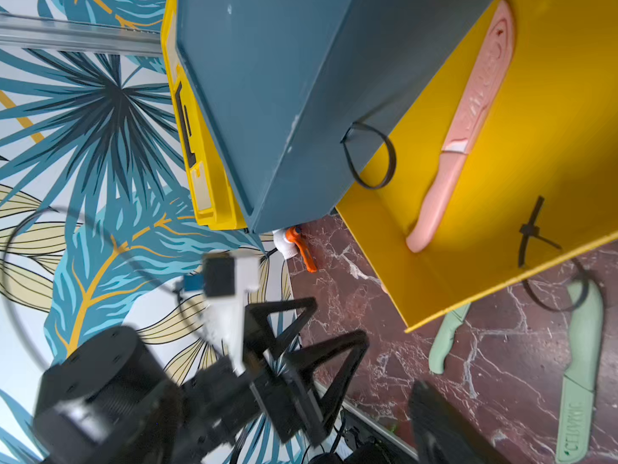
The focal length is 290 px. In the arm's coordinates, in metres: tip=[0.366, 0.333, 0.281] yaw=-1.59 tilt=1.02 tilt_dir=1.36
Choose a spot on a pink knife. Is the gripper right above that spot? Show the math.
Pink knife: pixel (492, 61)
Spot straight below the gripper: (490, 291)
Gap right in the image ≈ -0.041 m
Gap up in the image ≈ 0.119 m
Image right, in the arm's axes = (cos(yaw), sin(yaw)) = (cos(-1.59), sin(-1.59)) = (-0.019, -1.000)
Image up, in the arm's axes = (-sin(yaw), cos(yaw)) = (1.000, -0.019)
Move = gap right × image right + gap up × image up = -0.041 × (-0.019, -1.000) + 0.119 × (1.000, -0.019) = (0.120, 0.039) m
New position = tip + move = (0.366, 0.333) + (0.120, 0.039) = (0.486, 0.372) m
Distance to move = √(0.120² + 0.039²) = 0.126 m
Lined up (within 0.02 m)? 0.126 ≥ 0.02, so no
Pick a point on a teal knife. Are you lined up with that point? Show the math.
Teal knife: pixel (586, 317)
Spot straight below the gripper: (490, 291)
Gap right in the image ≈ 0.018 m
Gap up in the image ≈ -0.050 m
Image right, in the arm's axes = (cos(yaw), sin(yaw)) = (cos(-1.59), sin(-1.59)) = (-0.019, -1.000)
Image up, in the arm's axes = (-sin(yaw), cos(yaw)) = (1.000, -0.019)
Move = gap right × image right + gap up × image up = 0.018 × (-0.019, -1.000) + (-0.050) × (1.000, -0.019) = (-0.050, -0.017) m
New position = tip + move = (0.366, 0.333) + (-0.050, -0.017) = (0.316, 0.316) m
Distance to move = √((-0.050)² + (-0.017)²) = 0.053 m
Lined up (within 0.02 m)? 0.053 ≥ 0.02, so no
